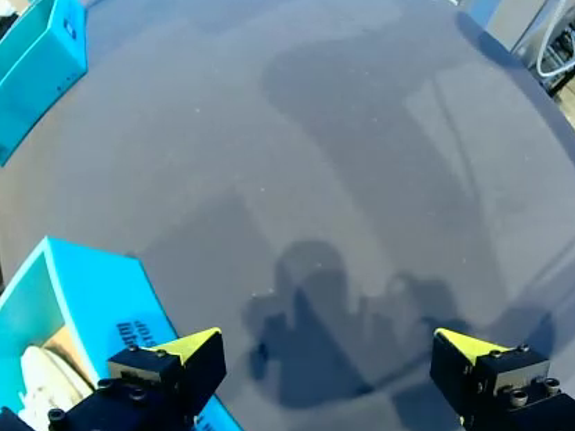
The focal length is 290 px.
<question>Tell me the distance between the camera and the spot at pixel column 431, row 40. Use millimetres.</question>
<answer>Around 350mm</answer>
<question>Camera-to-spot at pixel column 358, row 31 range? Use millimetres.</question>
<answer>Around 365mm</answer>
<question>Estimate depth: the spot at pixel column 439, row 306. Use millimetres.</question>
<answer>Around 264mm</answer>
